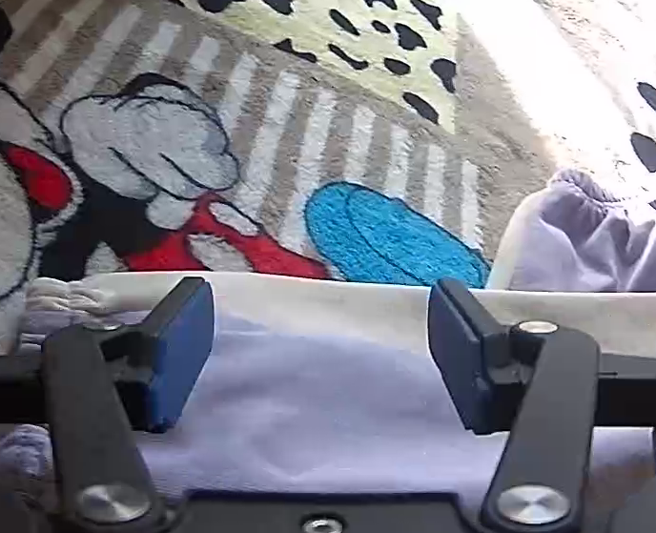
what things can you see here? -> there's a lilac and cream piece of clothing, a patterned cartoon rug or blanket, and a black two-fingered gripper.
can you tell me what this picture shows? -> a black gripper is held over a lilac and cream garment lying on a fuzzy cartoon-print rug or blanket, with bright light in the top right.
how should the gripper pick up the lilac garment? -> pinch a fold of the fabric gently and lift slowly
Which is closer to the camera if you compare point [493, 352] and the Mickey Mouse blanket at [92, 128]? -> Point [493, 352] is the nearer one.
